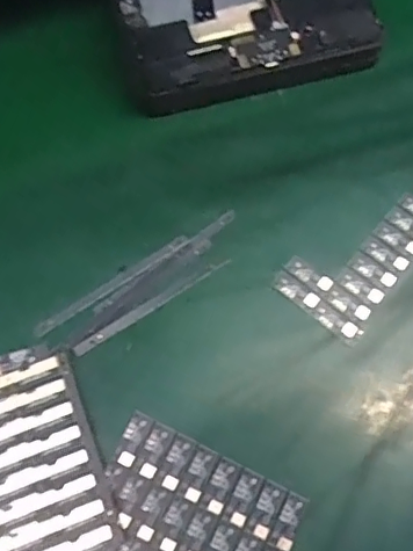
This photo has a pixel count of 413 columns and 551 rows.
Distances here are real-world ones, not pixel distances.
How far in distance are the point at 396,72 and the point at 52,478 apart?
0.299 m

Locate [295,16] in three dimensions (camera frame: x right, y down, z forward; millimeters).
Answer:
(54, -157, 392)

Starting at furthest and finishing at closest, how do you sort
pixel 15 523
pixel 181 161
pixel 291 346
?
1. pixel 181 161
2. pixel 291 346
3. pixel 15 523

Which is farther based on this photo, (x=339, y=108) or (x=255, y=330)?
(x=339, y=108)

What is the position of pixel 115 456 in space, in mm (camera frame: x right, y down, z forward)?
(-45, 89, 325)

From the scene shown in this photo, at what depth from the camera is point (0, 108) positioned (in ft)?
1.284

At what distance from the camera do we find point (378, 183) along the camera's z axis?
372 mm

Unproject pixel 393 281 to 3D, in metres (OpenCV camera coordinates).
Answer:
(0.101, 0.003, 0.354)

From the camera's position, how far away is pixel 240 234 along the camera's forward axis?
1.186 feet

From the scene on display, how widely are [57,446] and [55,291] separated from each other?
8.2cm

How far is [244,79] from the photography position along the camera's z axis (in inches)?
15.09

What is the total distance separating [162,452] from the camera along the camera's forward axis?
0.326 metres

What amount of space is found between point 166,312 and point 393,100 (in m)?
0.188

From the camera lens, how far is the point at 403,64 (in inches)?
15.48

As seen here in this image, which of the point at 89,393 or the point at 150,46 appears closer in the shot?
the point at 89,393

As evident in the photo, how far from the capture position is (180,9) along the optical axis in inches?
15.68

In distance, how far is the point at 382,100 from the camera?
39.0cm

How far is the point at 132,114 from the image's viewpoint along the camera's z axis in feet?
1.271

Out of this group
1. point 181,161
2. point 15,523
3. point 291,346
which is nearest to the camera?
point 15,523

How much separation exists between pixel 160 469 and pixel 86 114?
0.207 meters

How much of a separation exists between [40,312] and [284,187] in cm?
15.3

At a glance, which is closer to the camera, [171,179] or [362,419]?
[362,419]

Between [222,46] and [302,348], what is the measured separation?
0.184 m
